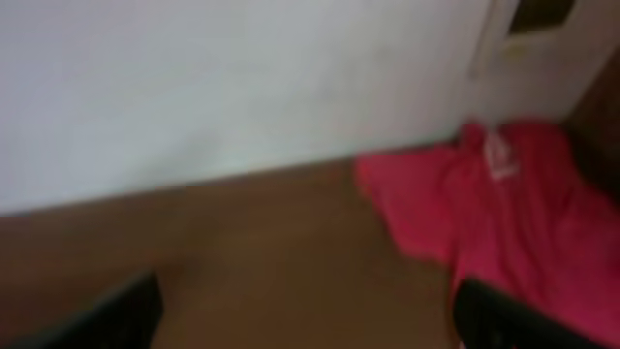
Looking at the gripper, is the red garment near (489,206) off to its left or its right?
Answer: right
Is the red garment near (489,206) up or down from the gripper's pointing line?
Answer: down
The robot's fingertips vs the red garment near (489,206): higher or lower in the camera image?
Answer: lower
